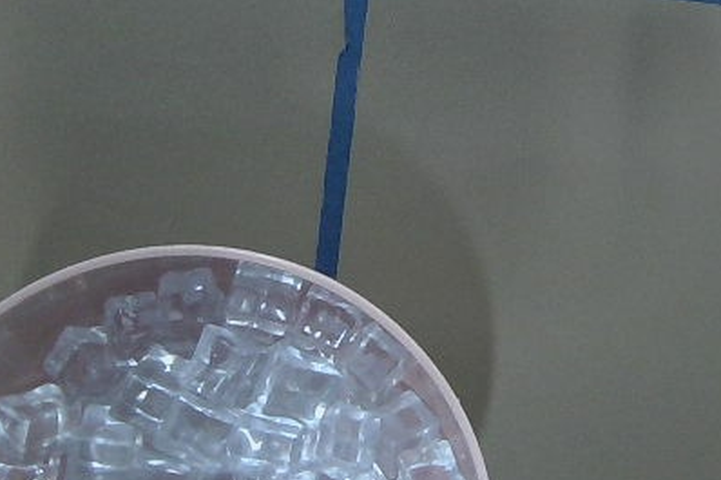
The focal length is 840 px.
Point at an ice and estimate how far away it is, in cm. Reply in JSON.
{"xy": [28, 421], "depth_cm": 31.2}
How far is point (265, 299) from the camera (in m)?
0.306
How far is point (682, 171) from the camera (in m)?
0.378
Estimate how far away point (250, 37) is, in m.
0.364
